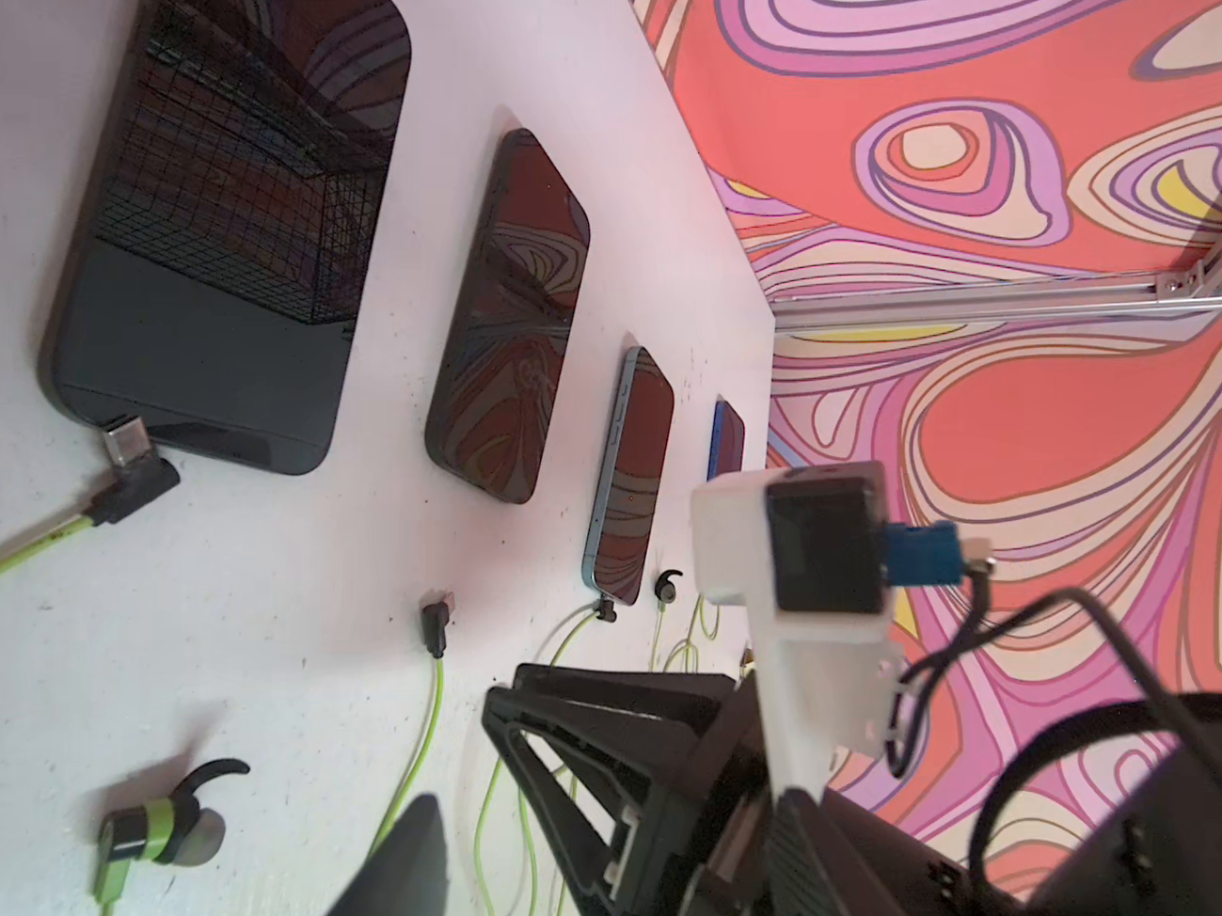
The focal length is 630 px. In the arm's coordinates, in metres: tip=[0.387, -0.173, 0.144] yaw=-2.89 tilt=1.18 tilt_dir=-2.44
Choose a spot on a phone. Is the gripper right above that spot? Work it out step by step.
Phone: at (524, 268)
Where the gripper would land: (113, 690)
Gap right in the image ≈ 0.164 m
Gap up in the image ≈ 0.126 m
Image right, in the arm's axes = (cos(yaw), sin(yaw)) = (cos(-2.89), sin(-2.89)) = (-0.969, -0.249)
Image up, in the arm's axes = (-sin(yaw), cos(yaw)) = (0.249, -0.969)
Move = gap right * image right + gap up * image up = 0.164 * (-0.969, -0.249) + 0.126 * (0.249, -0.969) = (-0.128, -0.163) m
Goal = tip + move = (0.387, -0.173) + (-0.128, -0.163) = (0.259, -0.336) m
Distance to move = sqrt((-0.128)^2 + (-0.163)^2) = 0.207 m
Lined up (within 0.02 m)? 0.207 >= 0.02, so no
